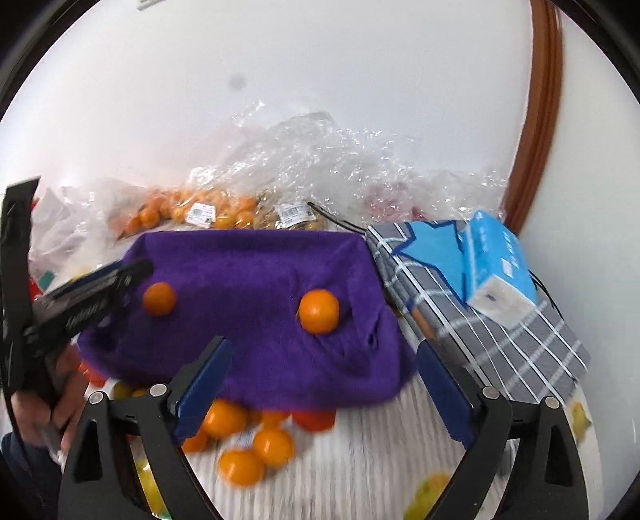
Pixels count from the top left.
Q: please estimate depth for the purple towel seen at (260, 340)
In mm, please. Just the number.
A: 232
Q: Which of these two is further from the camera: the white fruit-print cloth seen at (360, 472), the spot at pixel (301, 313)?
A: spot at pixel (301, 313)
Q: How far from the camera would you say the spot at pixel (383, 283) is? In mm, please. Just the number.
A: 298
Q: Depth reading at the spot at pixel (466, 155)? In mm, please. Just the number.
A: 408
